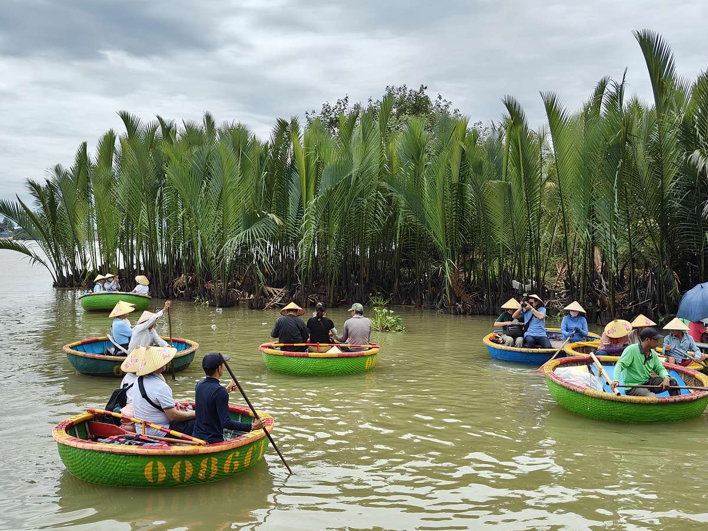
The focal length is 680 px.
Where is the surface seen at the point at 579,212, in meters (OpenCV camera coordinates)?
(5.05, -1.19, 15.26)

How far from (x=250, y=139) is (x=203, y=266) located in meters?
4.41

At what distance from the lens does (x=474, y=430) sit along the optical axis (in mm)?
7442

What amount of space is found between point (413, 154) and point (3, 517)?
15.4m

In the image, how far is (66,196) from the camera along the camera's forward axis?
24.5m

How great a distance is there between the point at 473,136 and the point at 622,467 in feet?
43.6

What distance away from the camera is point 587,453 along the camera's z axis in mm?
6707

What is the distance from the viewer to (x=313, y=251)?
64.1 ft

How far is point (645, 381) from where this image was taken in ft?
25.8

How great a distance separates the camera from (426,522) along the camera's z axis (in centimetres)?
508

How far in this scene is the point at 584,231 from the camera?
15314 millimetres

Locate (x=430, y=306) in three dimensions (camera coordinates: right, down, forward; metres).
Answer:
(2.19, 1.17, 19.64)

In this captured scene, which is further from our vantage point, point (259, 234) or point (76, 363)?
point (259, 234)

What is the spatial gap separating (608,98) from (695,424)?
9.44 m

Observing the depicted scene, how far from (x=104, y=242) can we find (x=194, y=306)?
5422 millimetres

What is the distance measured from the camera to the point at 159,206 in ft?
72.4

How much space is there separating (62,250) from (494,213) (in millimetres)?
18073

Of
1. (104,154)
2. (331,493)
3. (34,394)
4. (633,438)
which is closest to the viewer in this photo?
(331,493)

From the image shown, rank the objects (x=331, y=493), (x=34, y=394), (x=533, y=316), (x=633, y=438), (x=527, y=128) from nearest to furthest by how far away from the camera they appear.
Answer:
(x=331, y=493)
(x=633, y=438)
(x=34, y=394)
(x=533, y=316)
(x=527, y=128)

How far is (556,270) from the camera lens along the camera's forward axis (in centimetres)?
2134

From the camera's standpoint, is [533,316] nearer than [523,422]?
No

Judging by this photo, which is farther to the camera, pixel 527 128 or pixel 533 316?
pixel 527 128

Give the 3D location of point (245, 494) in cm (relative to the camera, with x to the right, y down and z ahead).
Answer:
(-90, 191, 570)
